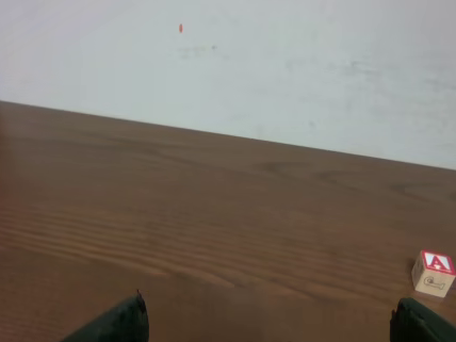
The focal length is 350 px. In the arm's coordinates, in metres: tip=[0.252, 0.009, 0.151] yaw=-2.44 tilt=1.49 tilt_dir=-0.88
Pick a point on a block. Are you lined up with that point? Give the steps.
Block: pixel (436, 273)
Going straight down, the gripper lands: below the image
Gap right in the image ≈ 0.177 m
Gap up in the image ≈ 0.175 m
Image right, in the arm's axes = (cos(yaw), sin(yaw)) = (cos(-2.44), sin(-2.44)) = (-0.764, -0.645)
Image up, in the arm's axes = (-sin(yaw), cos(yaw)) = (0.645, -0.764)
Move = gap right × image right + gap up × image up = 0.177 × (-0.764, -0.645) + 0.175 × (0.645, -0.764) = (-0.022, -0.248) m
Target = tip + move = (0.252, 0.009) + (-0.022, -0.248) = (0.230, -0.239) m
Length of the move = √((-0.022)² + (-0.248)²) = 0.249 m
Lined up (within 0.02 m)? 0.249 ≥ 0.02, so no
